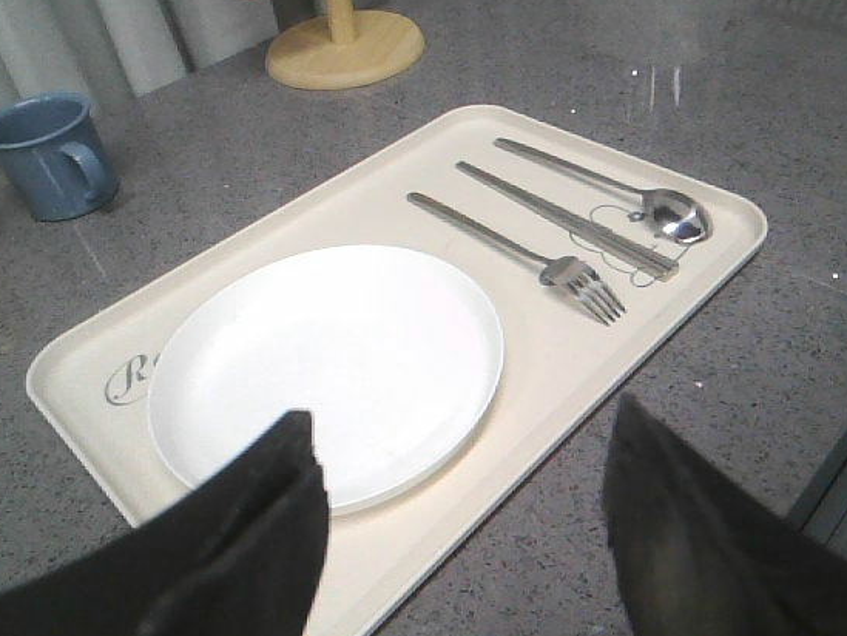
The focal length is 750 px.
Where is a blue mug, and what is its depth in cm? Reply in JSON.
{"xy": [43, 139], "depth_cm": 51.5}
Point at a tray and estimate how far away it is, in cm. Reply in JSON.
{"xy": [565, 360], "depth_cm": 40.1}
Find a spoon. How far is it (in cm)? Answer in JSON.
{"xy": [671, 210], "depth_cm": 47.6}
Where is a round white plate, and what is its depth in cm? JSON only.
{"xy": [375, 340], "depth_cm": 42.6}
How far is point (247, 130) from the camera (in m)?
0.639
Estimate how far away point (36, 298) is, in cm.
49.4
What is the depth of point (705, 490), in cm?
9.0
